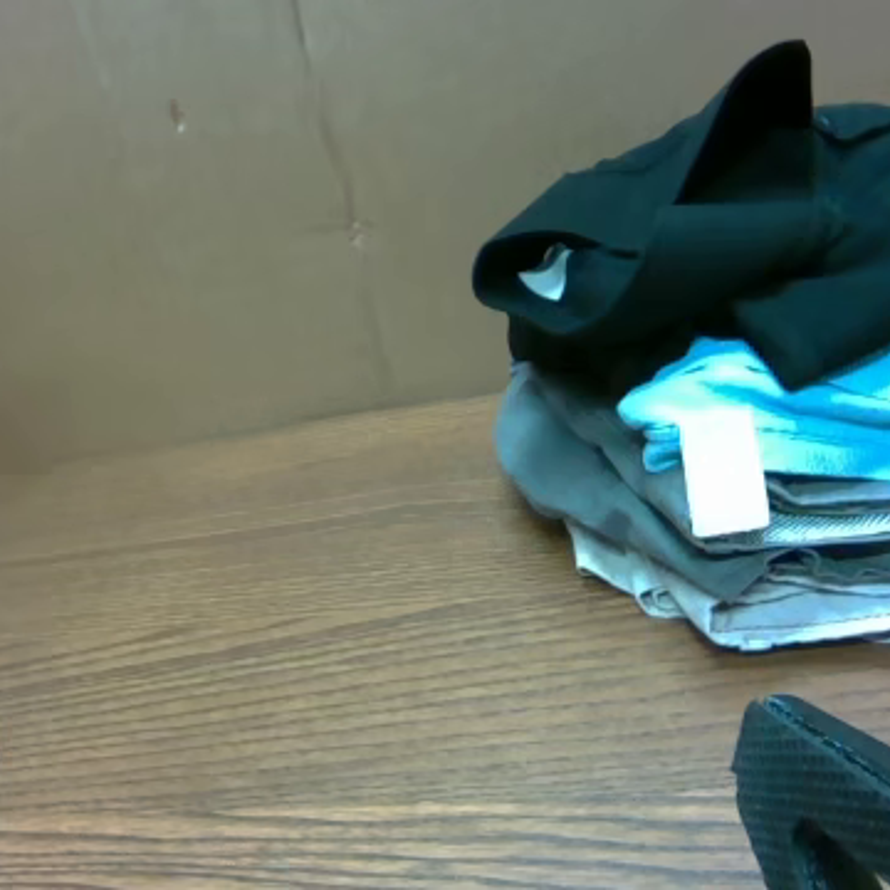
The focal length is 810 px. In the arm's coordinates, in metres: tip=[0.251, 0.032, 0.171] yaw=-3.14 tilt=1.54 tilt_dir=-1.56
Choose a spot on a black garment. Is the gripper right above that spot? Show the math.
Black garment: at (794, 231)
Where the gripper would land: below the image
Error right in the image ≈ 0.166 m
Error up in the image ≈ 0.251 m
Image right, in the arm's axes = (cos(yaw), sin(yaw)) = (cos(-3.14), sin(-3.14)) = (-1.000, -0.002)
Image up, in the arm's axes = (-sin(yaw), cos(yaw)) = (0.002, -1.000)
Move = error right × image right + error up × image up = 0.166 × (-1.000, -0.002) + 0.251 × (0.002, -1.000) = (-0.165, -0.251) m
New position = tip + move = (0.251, 0.032) + (-0.165, -0.251) = (0.086, -0.219) m
Distance to move = √((-0.165)² + (-0.251)²) = 0.300 m
Lined up (within 0.02 m)? 0.300 ≥ 0.02, so no
